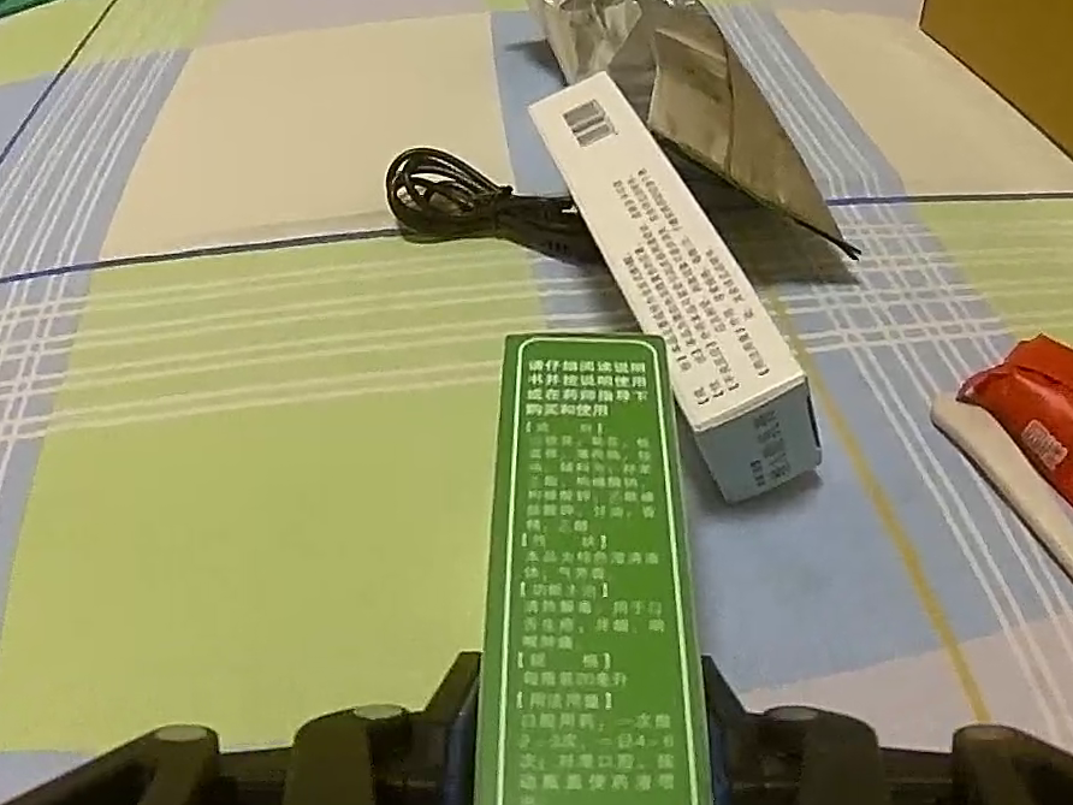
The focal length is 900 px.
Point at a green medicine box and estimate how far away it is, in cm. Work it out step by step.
Position in the image: (592, 626)
Endpoints: (485, 626), (695, 626)
Size in pixels = 695 − 485 = 210 px
Physical size ≈ 2.9 cm
Distance from the camera = focal length × physical size / size in pixels = 900 × 2.9 / 210 = 12.4 cm
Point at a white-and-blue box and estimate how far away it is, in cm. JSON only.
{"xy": [679, 286], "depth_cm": 19.9}
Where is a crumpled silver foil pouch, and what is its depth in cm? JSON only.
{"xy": [670, 58], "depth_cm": 24.9}
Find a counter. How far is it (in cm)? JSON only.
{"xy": [117, 467], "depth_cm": 21.2}
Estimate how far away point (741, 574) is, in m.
0.201
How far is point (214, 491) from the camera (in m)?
0.209
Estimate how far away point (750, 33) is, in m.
0.398
